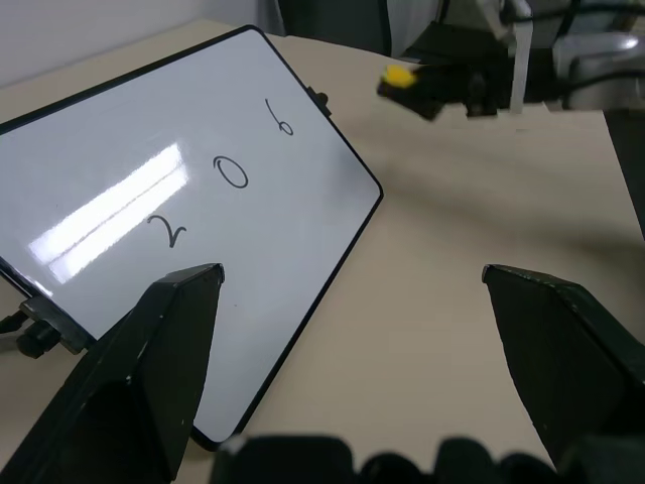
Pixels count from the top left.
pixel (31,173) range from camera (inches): 8.5
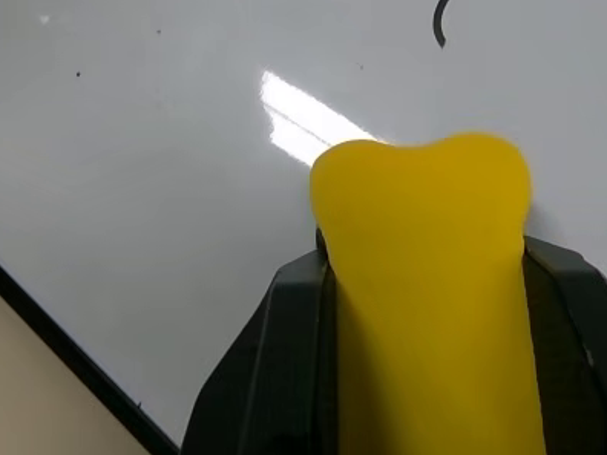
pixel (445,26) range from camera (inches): 5.8
